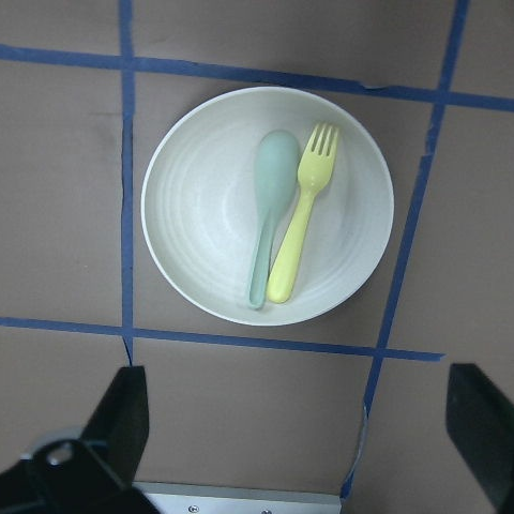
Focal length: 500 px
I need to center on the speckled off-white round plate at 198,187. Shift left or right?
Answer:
left
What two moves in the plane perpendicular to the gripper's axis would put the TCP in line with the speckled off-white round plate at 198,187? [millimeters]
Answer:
68mm left / 41mm up
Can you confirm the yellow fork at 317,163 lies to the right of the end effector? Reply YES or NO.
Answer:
YES
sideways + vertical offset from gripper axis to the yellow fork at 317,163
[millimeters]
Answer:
27mm right / 61mm up
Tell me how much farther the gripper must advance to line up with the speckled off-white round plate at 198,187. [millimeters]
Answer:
262mm
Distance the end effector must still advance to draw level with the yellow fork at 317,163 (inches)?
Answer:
9.6in
